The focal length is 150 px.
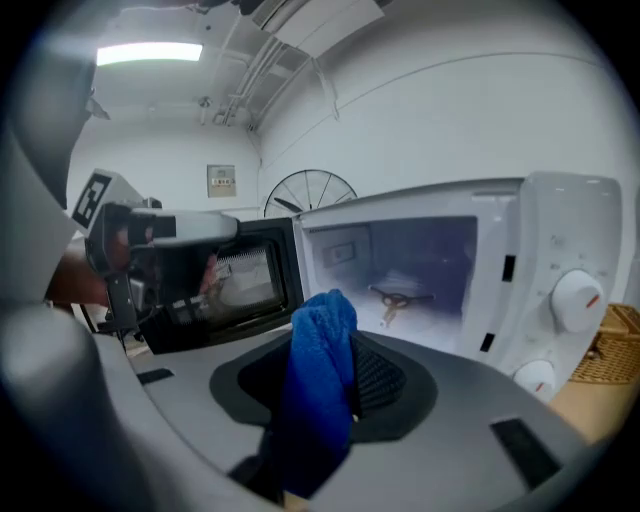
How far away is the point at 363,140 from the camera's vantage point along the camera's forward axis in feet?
3.48

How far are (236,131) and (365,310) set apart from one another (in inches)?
129.67

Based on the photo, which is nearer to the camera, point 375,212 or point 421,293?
point 375,212

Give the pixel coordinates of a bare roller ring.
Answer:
(400, 297)

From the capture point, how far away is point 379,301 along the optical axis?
334mm

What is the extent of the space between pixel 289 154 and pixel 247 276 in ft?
6.73

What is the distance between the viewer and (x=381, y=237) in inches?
17.95

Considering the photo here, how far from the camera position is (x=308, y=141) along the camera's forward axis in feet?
4.88

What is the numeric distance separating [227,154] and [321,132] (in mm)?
1743

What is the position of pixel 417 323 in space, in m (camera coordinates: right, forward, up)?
(0.170, 0.233, -0.122)

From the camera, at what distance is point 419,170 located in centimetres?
84.2

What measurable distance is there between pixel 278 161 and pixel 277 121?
0.68 meters

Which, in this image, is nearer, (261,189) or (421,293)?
(421,293)

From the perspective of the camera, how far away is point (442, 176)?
74.9 centimetres

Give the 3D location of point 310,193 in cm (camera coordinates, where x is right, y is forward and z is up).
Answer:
(-9.5, 112.4, 48.4)

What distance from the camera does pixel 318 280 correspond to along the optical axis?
1.169ft

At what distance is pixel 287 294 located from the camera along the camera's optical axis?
32.1 cm

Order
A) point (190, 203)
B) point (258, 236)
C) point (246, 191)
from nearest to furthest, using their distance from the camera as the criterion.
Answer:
point (258, 236) < point (190, 203) < point (246, 191)
